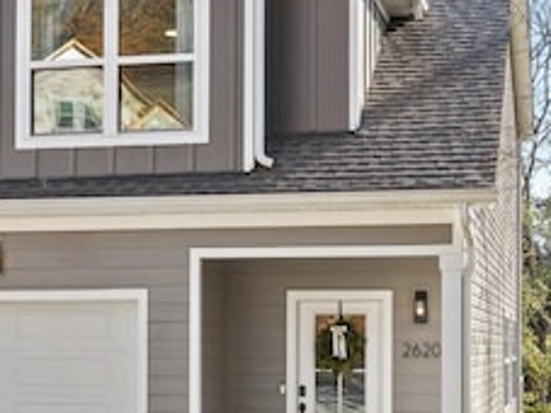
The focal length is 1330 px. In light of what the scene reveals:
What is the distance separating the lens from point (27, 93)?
39.0 feet

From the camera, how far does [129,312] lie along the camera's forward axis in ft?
38.3

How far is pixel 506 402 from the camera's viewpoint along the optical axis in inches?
647

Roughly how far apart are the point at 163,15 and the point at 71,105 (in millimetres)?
1165

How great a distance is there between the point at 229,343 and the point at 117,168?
1.97 metres

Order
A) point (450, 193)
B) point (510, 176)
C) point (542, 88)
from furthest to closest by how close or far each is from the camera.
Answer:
point (542, 88)
point (510, 176)
point (450, 193)

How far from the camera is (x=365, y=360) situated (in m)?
12.2

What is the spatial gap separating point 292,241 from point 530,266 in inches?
568

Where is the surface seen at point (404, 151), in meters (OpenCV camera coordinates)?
(1.08, -0.46, 11.23)

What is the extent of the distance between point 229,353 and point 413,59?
3386 mm

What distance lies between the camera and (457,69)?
12661 millimetres

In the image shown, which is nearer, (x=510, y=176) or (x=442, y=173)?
(x=442, y=173)

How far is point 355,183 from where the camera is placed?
1088 cm

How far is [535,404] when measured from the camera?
71.1 feet

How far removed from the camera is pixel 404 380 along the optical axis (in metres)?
12.1

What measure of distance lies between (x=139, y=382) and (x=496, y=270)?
4.85 meters

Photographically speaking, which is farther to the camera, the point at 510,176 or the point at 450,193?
the point at 510,176

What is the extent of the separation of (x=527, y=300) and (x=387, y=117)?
11.8m

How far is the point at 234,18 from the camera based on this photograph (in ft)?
37.7

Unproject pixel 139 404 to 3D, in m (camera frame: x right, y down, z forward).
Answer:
(-1.17, 1.71, 11.41)

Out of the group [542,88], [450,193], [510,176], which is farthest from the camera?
[542,88]

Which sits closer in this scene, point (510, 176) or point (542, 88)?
point (510, 176)

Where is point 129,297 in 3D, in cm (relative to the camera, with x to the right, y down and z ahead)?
(-127, 79, 1149)
